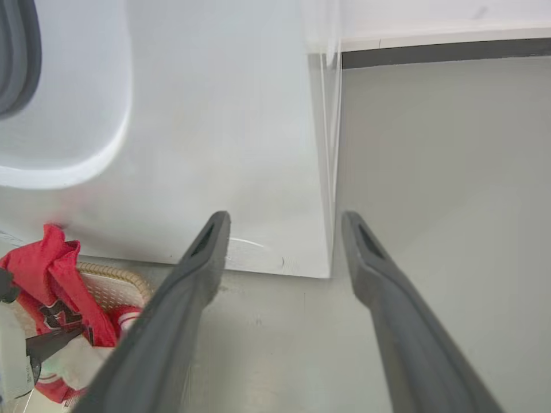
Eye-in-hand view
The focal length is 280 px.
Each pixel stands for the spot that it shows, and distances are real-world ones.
The segment joining the spot at pixel [94, 236] and the spot at pixel [530, 267] has a length of 64.3 centimeters.
The spot at pixel [344, 326] appears at a camera distance of 40.0 centimeters.
The spot at pixel [530, 267] appears at a camera distance of 39.8 centimeters.
